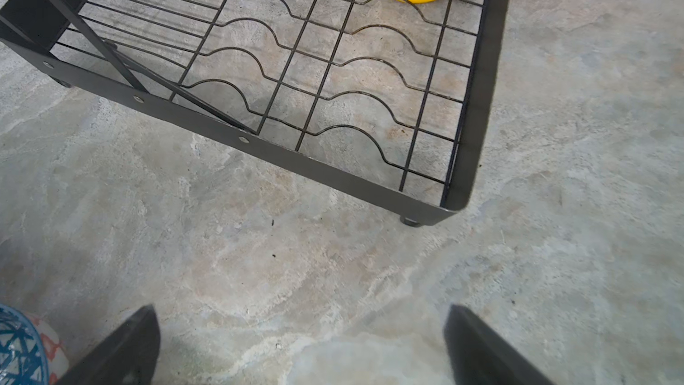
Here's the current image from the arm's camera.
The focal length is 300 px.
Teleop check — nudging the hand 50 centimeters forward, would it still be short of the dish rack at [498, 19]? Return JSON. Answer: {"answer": false}
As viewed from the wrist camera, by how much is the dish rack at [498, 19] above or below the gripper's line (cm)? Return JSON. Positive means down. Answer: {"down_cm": -6.5}
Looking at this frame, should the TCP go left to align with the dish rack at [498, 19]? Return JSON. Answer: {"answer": false}
